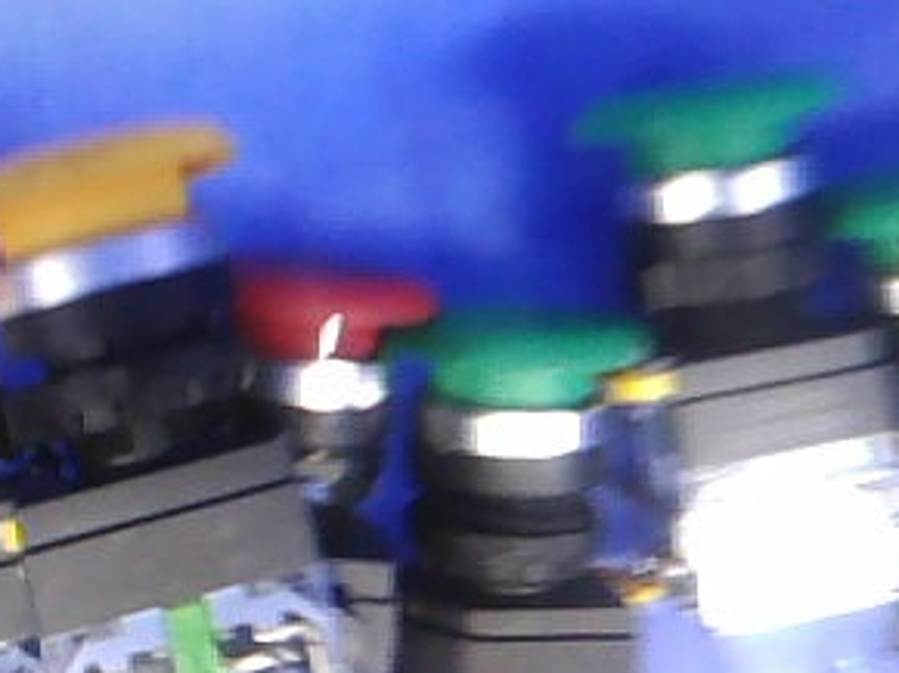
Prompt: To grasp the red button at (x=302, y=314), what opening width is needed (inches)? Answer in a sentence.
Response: The true width of the red button at (x=302, y=314) is 0.4 inches.

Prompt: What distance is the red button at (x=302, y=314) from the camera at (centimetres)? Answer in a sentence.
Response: The red button at (x=302, y=314) appears at a camera distance of 19.8 centimetres.

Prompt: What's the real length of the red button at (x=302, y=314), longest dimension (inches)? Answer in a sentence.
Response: At its longest, the red button at (x=302, y=314) measures roughly 0.9 inches.

